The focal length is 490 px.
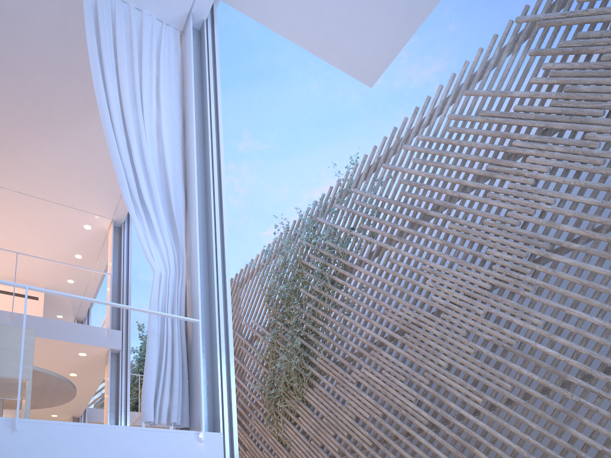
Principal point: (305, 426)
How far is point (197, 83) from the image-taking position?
2618mm

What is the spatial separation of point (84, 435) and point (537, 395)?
7.68 feet

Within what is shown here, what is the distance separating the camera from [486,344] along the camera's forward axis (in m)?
3.14

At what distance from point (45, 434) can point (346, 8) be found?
9.79 feet

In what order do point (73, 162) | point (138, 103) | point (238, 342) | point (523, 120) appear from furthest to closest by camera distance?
1. point (238, 342)
2. point (73, 162)
3. point (523, 120)
4. point (138, 103)

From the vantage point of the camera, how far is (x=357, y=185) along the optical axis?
14.4 feet

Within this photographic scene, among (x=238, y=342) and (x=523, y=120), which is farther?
(x=238, y=342)

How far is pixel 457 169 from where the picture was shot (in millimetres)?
3370

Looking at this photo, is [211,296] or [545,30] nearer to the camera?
[211,296]

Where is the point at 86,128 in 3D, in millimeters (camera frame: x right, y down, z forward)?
(-1459, -1982, 3266)

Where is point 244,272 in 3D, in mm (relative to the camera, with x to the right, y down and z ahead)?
(-701, -1761, 5630)

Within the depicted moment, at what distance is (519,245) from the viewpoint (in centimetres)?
295

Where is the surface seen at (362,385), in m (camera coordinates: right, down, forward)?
(0.69, -0.49, 5.92)

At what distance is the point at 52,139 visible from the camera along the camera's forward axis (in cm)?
332

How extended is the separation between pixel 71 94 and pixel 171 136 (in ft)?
3.64

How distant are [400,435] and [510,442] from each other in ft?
2.72

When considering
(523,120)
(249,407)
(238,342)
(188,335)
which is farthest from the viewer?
(238,342)

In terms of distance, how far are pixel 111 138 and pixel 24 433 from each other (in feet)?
4.90

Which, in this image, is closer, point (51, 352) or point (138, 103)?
point (138, 103)

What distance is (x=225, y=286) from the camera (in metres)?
2.29

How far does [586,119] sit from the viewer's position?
272cm

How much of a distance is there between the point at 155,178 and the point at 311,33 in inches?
61.9

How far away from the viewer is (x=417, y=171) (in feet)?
12.0
